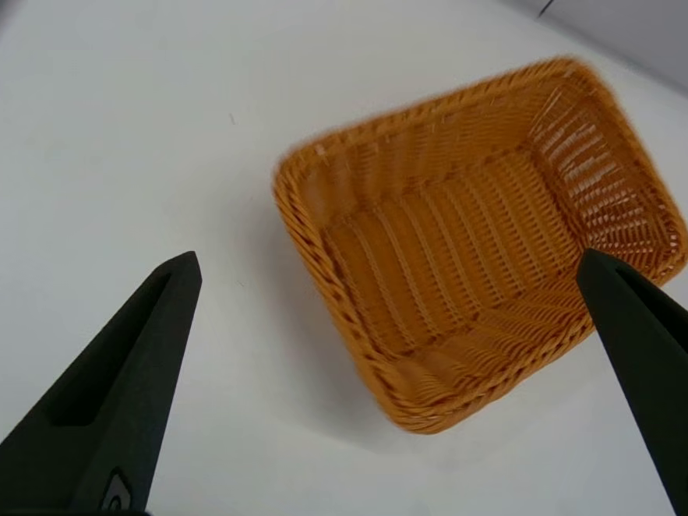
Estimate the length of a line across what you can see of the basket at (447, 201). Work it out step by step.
Actual span ≈ 19.3 cm
Edge pixels: (423, 102), (552, 360)
Span in the image = √((552 − 423)² + (360 − 102)²) = 288 px
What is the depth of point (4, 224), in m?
0.335
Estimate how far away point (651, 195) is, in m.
0.388
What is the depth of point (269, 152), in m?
0.399
